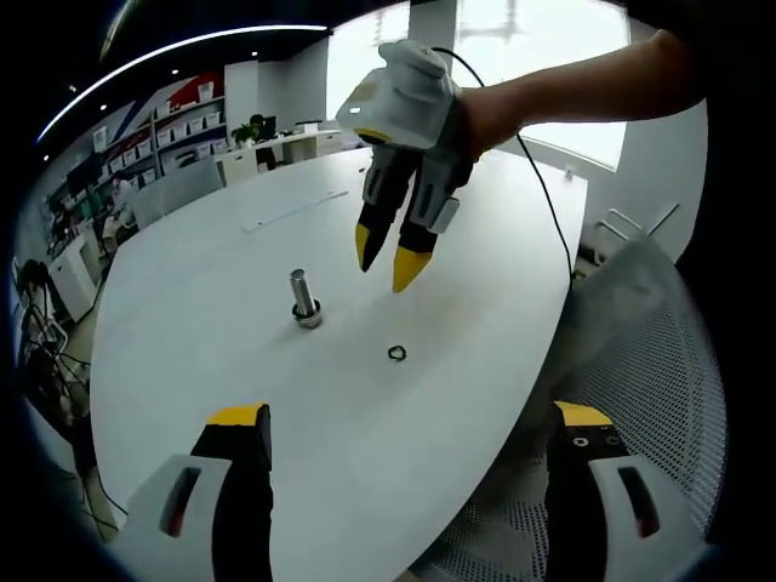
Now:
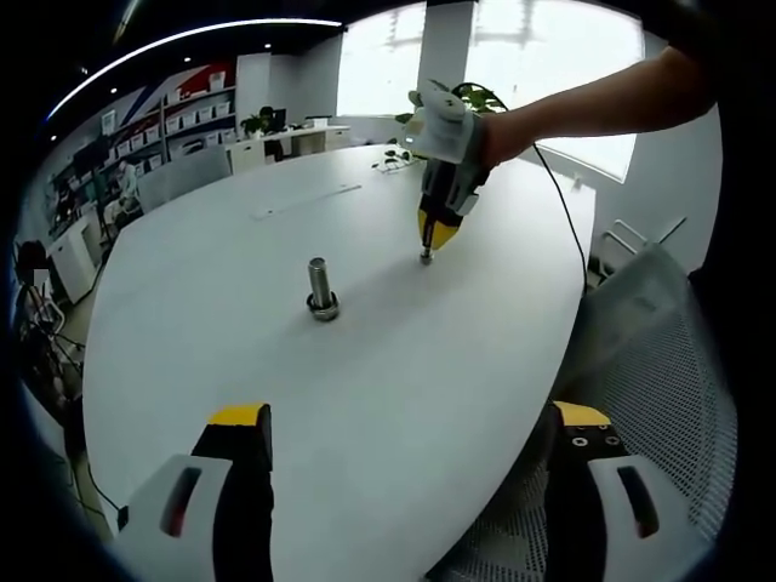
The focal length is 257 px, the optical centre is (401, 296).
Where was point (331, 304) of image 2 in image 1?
[315, 312]
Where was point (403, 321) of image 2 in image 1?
[385, 326]
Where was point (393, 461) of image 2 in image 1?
[375, 460]
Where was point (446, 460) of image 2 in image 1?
[426, 458]
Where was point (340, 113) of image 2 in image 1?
[329, 117]
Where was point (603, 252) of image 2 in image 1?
[596, 241]
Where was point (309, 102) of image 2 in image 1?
[299, 108]
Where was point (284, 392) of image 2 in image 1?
[276, 397]
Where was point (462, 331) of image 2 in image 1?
[444, 332]
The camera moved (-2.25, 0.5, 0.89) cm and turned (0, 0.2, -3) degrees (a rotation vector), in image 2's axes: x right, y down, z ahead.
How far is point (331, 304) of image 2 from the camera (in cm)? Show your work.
Match in image 1: (315, 312)
Lens distortion: small
With the camera's turn undone = (315, 312) rotated by (0, -0.2, 3) degrees = (313, 307)
Parallax in x = 313 - 331 = -18 px
Pixels from centre = 313 - 401 = -88 px
Depth = (focal length * move right - pixels from centre * move ahead) / parallax = (257 * (-2.25) - (-88) * 0.89) / (-18) = (-578.25 - (-78.32)) / (-18) = -499.93 / (-18) = 27.8 cm
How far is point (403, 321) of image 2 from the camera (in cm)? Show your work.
Match in image 1: (385, 326)
Lens distortion: small
With the camera's turn undone = (385, 326) rotated by (0, -0.2, 3) degrees = (383, 325)
Parallax in x = 383 - 403 = -20 px
Pixels from centre = 383 - 401 = -18 px
Depth = (focal length * move right - pixels from centre * move ahead) / parallax = (257 * (-2.25) - (-18) * 0.89) / (-20) = (-578.25 - (-16.02)) / (-20) = -562.23 / (-20) = 28.1 cm
